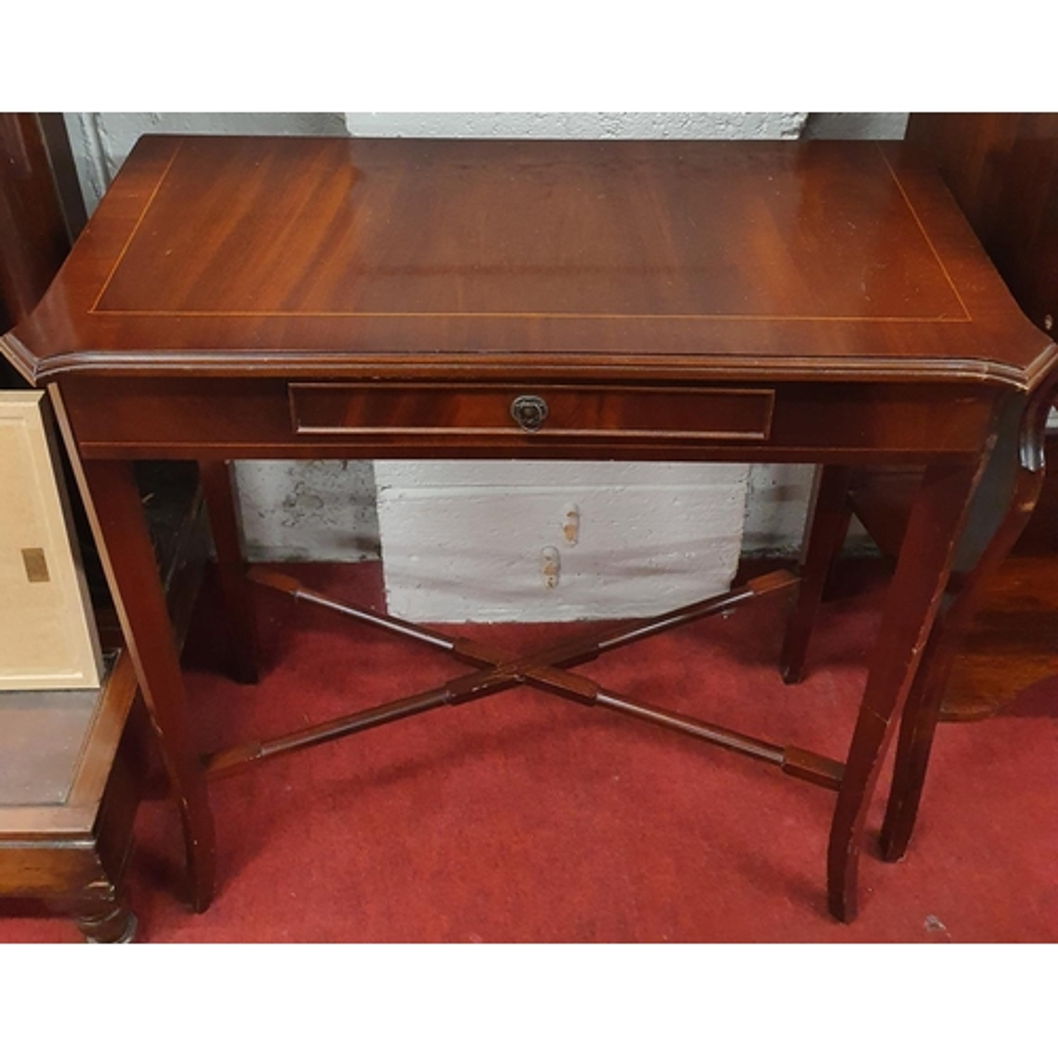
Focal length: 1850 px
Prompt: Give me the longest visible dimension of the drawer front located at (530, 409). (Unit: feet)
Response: I'd say 1.3 ft.

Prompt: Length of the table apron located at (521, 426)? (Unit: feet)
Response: I make the table apron located at (521, 426) about 2.6 ft.

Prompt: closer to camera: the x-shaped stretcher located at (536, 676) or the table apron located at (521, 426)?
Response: The table apron, by the look of it.

